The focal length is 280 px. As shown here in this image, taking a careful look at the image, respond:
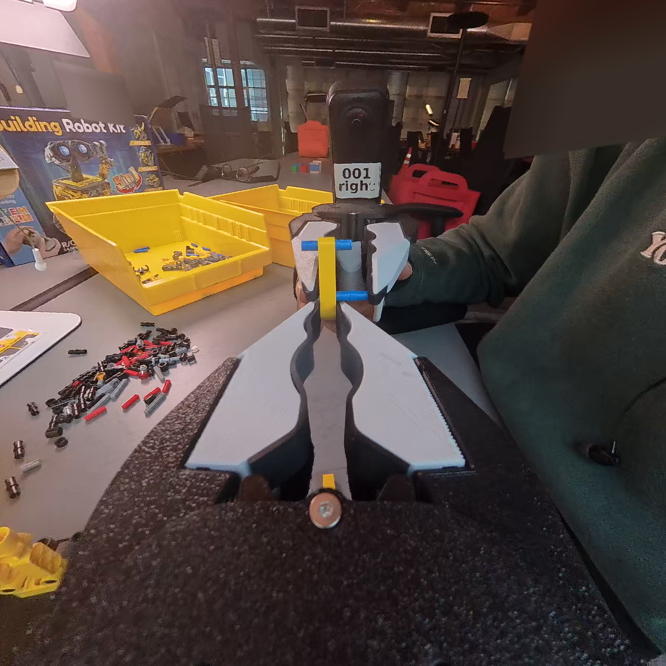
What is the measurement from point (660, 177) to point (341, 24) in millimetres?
6787

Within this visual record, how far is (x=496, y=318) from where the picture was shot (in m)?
0.403

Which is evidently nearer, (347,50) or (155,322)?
(155,322)

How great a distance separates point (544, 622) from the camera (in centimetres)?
4.0

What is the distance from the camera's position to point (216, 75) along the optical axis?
4.013 metres

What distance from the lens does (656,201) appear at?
182mm

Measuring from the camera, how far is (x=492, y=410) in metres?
0.273

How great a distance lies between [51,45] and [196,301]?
0.534 metres

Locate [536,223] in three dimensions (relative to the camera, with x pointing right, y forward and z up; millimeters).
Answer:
(221, 304, 119)

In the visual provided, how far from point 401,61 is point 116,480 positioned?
6953 millimetres

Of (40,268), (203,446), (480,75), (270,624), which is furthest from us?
(480,75)

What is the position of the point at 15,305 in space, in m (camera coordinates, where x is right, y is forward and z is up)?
(-0.441, 0.388, 0.039)

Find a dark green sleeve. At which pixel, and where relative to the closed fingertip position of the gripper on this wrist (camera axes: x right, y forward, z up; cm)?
[504,252], offset (20.9, 18.7, 8.4)

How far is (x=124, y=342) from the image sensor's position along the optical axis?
0.335 m

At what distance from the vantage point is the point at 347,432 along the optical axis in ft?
0.287

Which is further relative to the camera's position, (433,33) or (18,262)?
(433,33)

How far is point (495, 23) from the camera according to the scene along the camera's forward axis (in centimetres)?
424.0

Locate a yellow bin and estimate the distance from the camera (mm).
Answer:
(90, 234), 356 mm

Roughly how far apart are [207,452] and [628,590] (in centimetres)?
22.7
